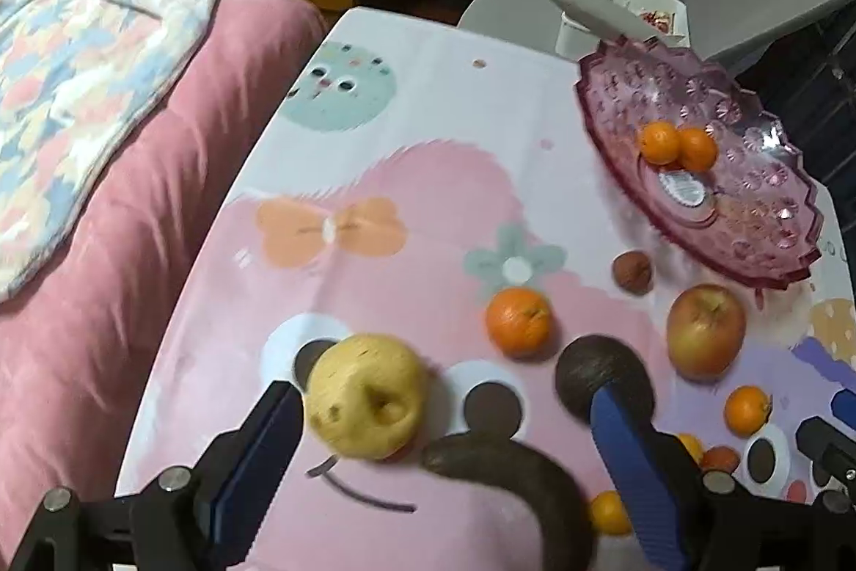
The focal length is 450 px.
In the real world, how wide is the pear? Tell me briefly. 0.063 m wide.
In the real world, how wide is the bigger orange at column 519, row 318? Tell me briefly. 0.042 m wide.
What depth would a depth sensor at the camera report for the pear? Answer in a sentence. It's roughly 0.227 m from the lens.
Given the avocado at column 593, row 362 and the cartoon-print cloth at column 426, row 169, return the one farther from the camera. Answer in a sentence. I'd go with the cartoon-print cloth.
